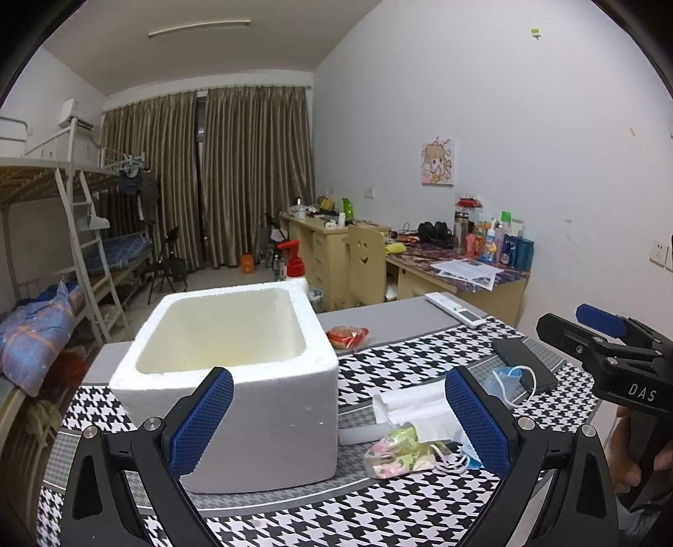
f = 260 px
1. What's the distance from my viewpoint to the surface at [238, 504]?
Close to 18.0 cm.
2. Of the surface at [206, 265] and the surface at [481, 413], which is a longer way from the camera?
Looks like the surface at [206, 265].
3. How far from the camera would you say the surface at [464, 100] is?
105.2 cm from the camera.
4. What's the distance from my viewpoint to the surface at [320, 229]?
Looks like 190.3 cm.
